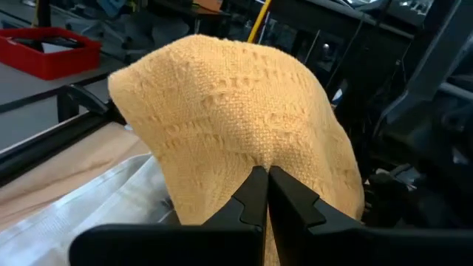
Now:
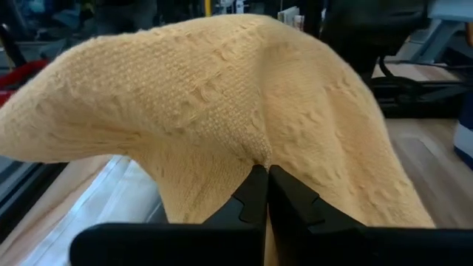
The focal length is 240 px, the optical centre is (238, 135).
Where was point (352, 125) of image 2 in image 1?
hidden
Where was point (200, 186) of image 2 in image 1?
hidden
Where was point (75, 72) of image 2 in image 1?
[148, 109]
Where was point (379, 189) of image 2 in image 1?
out of view
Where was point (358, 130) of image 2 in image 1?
hidden
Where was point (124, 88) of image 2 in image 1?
[182, 137]
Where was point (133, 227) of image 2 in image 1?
on the gripper
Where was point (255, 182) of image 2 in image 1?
on the gripper
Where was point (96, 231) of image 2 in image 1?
on the gripper
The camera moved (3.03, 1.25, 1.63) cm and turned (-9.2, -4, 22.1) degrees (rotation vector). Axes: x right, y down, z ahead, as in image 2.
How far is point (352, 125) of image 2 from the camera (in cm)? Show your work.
Match in image 1: hidden, so can't triangulate
Depth by eye: about 13.5 cm
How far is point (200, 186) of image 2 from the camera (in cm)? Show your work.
Match in image 1: hidden, so can't triangulate
Depth by eye: about 11.9 cm
